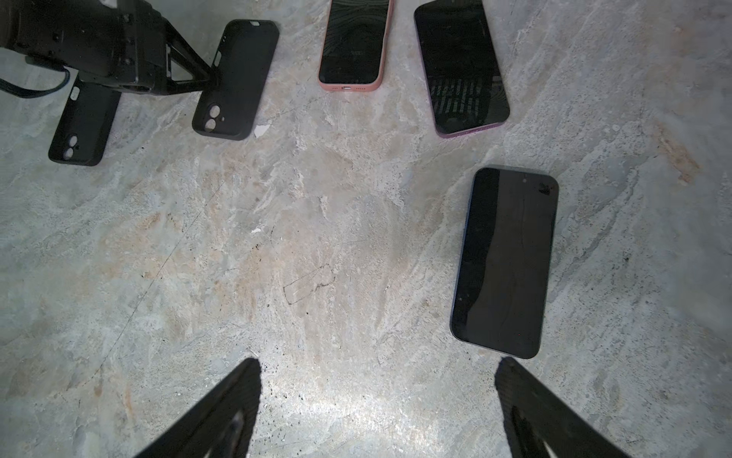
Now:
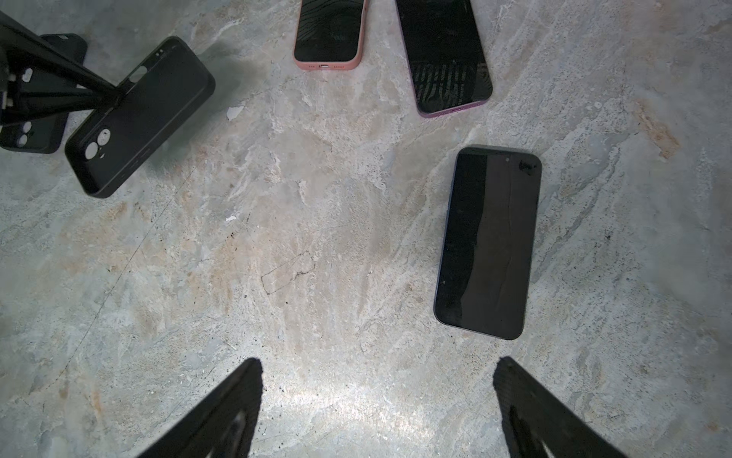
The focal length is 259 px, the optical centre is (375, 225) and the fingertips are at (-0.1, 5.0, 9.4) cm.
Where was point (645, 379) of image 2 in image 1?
[665, 404]
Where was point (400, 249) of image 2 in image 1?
[417, 264]
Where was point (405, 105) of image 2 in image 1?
[423, 125]
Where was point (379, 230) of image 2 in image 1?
[397, 246]
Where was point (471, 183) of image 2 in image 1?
[488, 202]
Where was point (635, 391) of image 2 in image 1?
[655, 416]
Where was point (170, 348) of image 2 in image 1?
[197, 352]
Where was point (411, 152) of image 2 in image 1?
[429, 171]
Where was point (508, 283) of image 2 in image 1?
[519, 299]
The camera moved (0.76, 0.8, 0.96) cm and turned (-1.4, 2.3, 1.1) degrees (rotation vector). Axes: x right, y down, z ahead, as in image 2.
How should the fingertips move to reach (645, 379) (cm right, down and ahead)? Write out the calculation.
Same point in image 1: (665, 404)
Lens distortion: small
Without the rotation = (665, 404) rotated by (1.4, -2.3, -1.1) degrees = (641, 382)
Shift in x = 641 - 645 = -4 px, too small to triangulate
Estimated depth: about 19.3 cm
Right of the camera: about 20.2 cm
Down from the camera: about 10.8 cm
From the fingertips = (right, down, depth) - fingertips = (20.2, 10.8, 19.3) - (-0.1, 5.0, 9.4) = (20.3, 5.8, 9.9) cm
If I closed now, would that point be between the fingertips? no
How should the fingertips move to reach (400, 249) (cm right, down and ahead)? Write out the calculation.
Same point in image 1: (417, 264)
Lens distortion: small
Without the rotation = (417, 264) rotated by (1.4, -2.3, -1.1) degrees = (407, 257)
Shift in y = 257 - 249 = 8 px, too small to triangulate
Estimated depth: about 23.6 cm
Right of the camera: about 2.2 cm
Down from the camera: about 2.0 cm
From the fingertips = (right, down, depth) - fingertips = (2.2, 2.0, 23.6) - (-0.1, 5.0, 9.4) = (2.3, -3.0, 14.2) cm
If I closed now, would that point be between the fingertips? no
